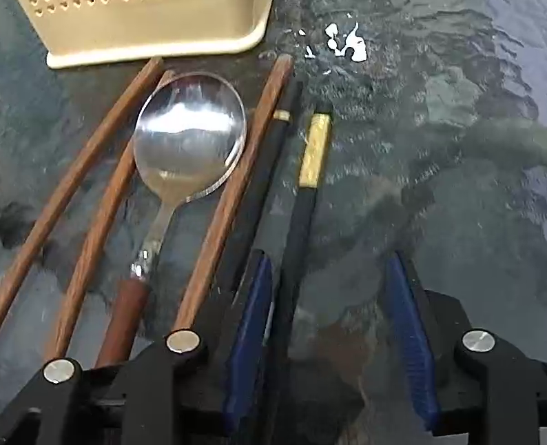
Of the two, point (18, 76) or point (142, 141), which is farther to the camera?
point (18, 76)

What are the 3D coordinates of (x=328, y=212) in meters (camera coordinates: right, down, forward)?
(0.019, -0.003, 0.148)

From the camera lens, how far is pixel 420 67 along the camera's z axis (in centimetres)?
17.7

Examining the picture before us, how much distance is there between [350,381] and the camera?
0.391 feet

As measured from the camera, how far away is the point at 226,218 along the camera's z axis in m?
0.145

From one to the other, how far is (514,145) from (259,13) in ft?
0.455

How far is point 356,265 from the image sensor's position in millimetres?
137

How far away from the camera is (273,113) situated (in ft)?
0.543

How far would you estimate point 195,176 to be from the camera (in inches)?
5.94

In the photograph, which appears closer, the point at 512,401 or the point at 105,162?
the point at 512,401

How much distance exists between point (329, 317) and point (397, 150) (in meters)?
0.070

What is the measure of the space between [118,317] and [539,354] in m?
0.133

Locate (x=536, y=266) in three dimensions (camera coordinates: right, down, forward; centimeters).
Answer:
(8.8, 1.8, 12.5)

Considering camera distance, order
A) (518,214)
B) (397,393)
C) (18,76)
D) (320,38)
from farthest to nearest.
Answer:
(18,76) > (320,38) > (518,214) > (397,393)

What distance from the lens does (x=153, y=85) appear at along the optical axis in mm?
191

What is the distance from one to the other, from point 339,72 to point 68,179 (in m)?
0.129

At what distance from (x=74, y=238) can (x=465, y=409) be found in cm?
14.7

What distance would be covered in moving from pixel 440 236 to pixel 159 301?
97 millimetres

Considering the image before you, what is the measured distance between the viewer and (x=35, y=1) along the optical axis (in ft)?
0.578

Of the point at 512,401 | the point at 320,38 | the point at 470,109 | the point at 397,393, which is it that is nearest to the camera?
the point at 512,401

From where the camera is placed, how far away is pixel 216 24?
0.185 metres

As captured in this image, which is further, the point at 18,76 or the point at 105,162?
the point at 18,76

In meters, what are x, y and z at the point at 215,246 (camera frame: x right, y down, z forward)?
(-0.019, 0.008, 0.141)
